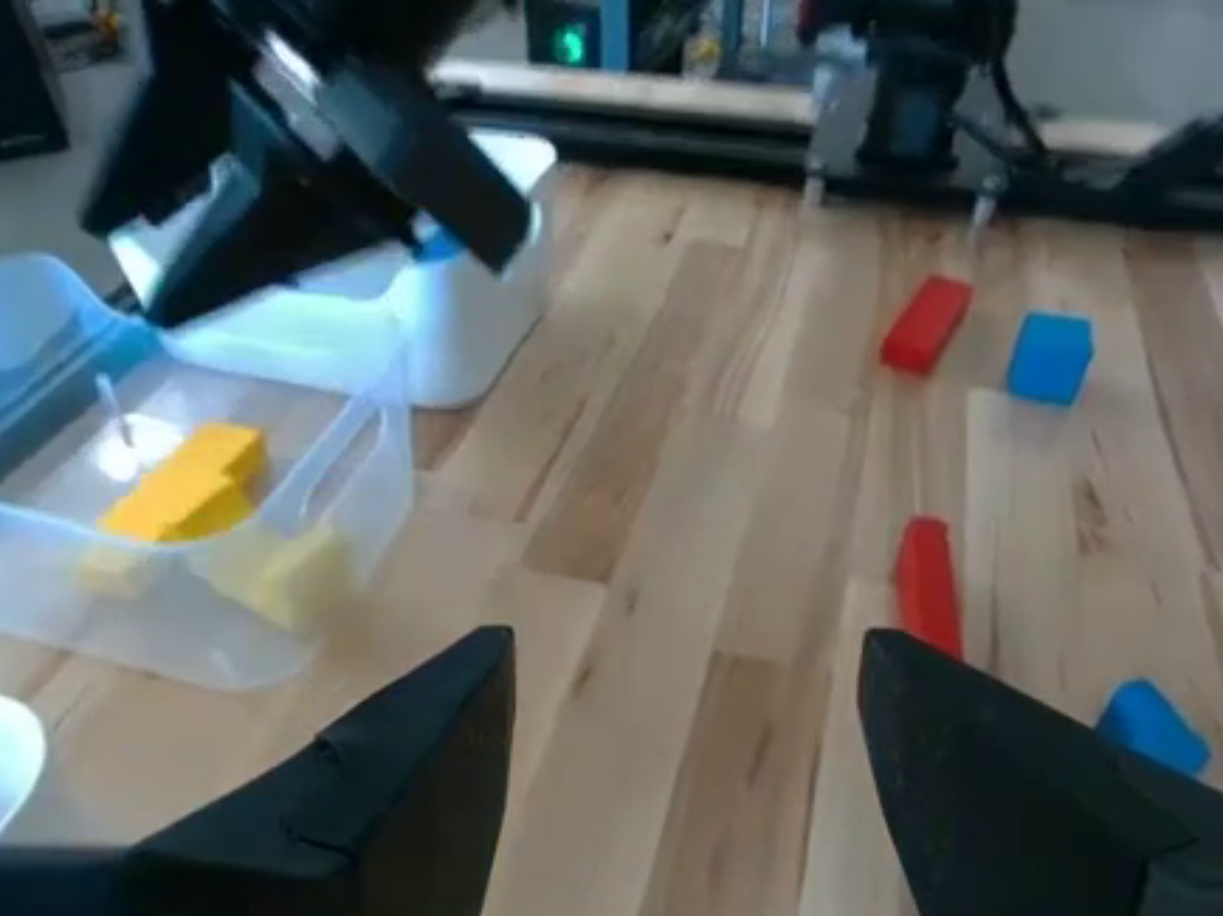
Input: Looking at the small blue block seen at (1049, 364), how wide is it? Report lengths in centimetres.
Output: 3.4 centimetres.
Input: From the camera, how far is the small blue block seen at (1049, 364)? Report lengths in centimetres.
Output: 42.7 centimetres.
